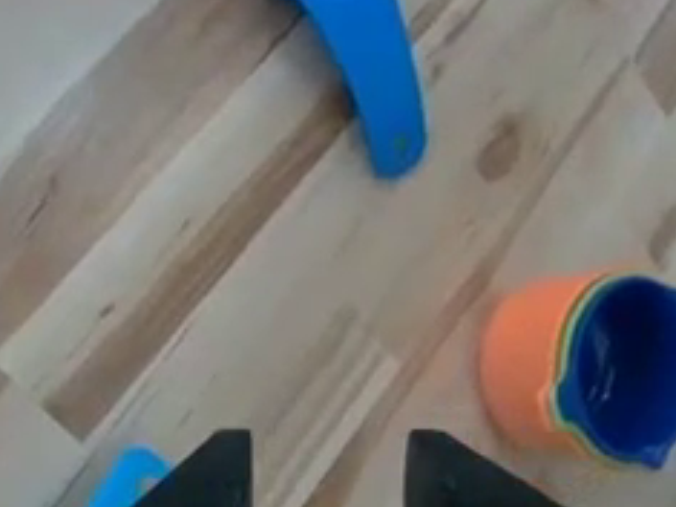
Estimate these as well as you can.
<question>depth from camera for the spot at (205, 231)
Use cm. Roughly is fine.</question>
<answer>That's 35 cm.</answer>
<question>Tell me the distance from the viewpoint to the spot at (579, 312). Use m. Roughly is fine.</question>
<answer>Maybe 0.38 m.</answer>
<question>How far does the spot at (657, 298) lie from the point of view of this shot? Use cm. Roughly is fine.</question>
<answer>The depth is 40 cm.</answer>
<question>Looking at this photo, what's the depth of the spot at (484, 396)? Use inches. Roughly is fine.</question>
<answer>17 in, roughly.</answer>
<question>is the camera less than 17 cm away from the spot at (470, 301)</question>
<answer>No</answer>
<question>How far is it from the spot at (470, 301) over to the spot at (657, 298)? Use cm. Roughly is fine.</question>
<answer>About 8 cm, straight-line.</answer>
